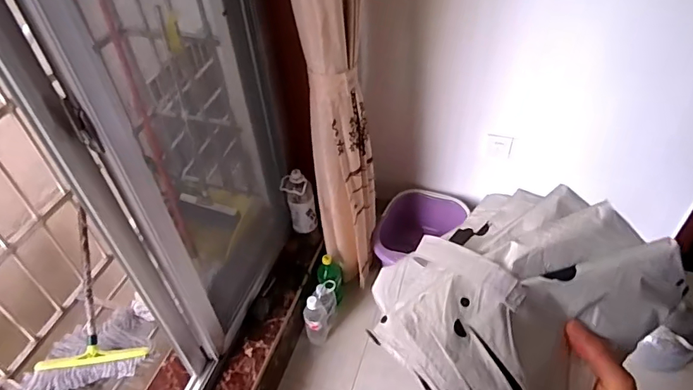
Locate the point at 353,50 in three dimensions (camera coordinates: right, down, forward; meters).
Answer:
(0.019, -0.359, 1.154)

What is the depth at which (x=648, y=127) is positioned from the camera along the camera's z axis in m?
1.437

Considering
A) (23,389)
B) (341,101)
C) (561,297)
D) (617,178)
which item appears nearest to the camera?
(561,297)

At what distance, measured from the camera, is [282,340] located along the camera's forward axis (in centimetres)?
142.8

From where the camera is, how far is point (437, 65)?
155.5 centimetres

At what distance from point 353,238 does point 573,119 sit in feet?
2.722

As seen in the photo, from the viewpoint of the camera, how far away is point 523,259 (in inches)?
13.03

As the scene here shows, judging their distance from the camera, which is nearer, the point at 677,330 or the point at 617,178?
the point at 677,330

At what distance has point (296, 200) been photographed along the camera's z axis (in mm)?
1494

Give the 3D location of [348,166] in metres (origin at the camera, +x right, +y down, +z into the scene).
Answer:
(0.005, -0.081, 1.333)

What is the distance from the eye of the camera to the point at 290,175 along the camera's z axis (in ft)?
4.785

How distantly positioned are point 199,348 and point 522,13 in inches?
54.26

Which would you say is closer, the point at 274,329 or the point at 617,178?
the point at 274,329

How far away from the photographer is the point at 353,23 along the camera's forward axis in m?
1.111

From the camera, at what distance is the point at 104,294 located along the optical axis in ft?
5.669

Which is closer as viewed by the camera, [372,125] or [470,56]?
[470,56]

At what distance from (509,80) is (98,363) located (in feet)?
5.067

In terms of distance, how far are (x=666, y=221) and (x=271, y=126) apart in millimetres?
1374

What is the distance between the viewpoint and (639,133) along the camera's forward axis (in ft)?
4.784

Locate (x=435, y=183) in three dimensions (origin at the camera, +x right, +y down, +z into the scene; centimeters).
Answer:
(33.6, -4.2, 172.1)

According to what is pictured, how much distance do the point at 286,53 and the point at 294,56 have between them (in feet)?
0.077

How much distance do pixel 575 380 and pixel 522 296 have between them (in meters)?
0.080

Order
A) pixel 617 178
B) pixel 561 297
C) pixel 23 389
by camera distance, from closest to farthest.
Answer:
pixel 561 297, pixel 23 389, pixel 617 178
